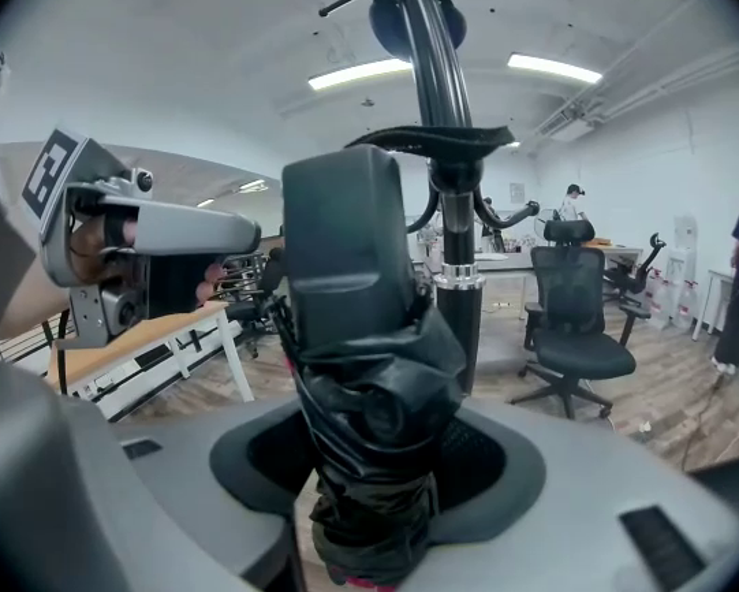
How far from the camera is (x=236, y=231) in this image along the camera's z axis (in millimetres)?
115

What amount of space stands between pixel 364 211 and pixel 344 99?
13.271ft

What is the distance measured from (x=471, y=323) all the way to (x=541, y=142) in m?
6.224

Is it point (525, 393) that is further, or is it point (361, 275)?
point (525, 393)

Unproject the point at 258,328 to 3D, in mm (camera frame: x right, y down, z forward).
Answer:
(-1347, 406, 2333)

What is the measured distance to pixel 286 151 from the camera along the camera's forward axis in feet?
10.679

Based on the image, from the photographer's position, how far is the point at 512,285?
2979mm

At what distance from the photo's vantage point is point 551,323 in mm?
1091

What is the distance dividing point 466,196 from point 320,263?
16.9 centimetres

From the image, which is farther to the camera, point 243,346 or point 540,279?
point 243,346

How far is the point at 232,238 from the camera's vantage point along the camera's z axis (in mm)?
115

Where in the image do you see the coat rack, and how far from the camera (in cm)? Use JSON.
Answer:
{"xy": [455, 235], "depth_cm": 18.8}

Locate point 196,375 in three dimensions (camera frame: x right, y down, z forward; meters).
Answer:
(-1.715, 0.797, 1.629)

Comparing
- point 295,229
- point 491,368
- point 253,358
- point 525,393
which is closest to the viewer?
point 295,229

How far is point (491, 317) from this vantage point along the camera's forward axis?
2265mm

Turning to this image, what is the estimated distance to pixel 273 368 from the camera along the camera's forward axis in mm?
1750

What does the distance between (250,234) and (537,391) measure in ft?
5.321

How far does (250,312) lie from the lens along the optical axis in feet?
6.323
